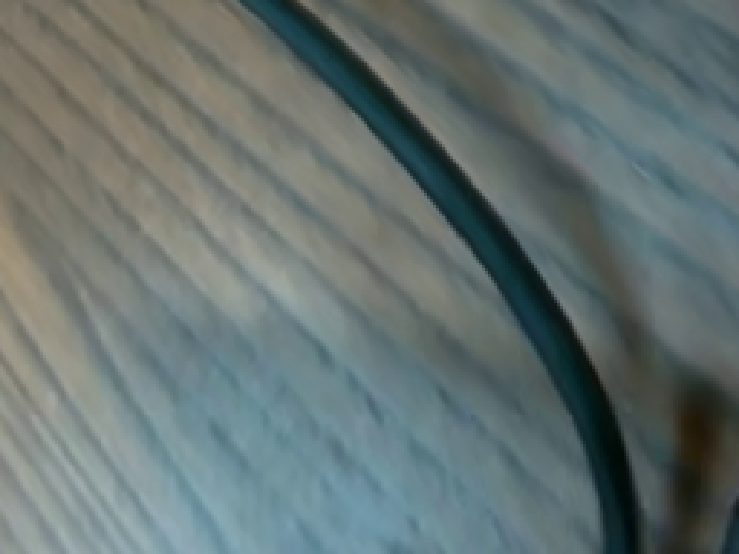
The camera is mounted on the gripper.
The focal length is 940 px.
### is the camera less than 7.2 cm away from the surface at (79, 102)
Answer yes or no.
no

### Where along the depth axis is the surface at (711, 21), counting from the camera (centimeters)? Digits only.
9.9

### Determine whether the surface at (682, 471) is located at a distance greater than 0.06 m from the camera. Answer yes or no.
yes

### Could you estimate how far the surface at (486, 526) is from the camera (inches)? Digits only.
4.8

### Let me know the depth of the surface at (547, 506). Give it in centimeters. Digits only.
11.7

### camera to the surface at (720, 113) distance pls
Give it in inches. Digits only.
3.9

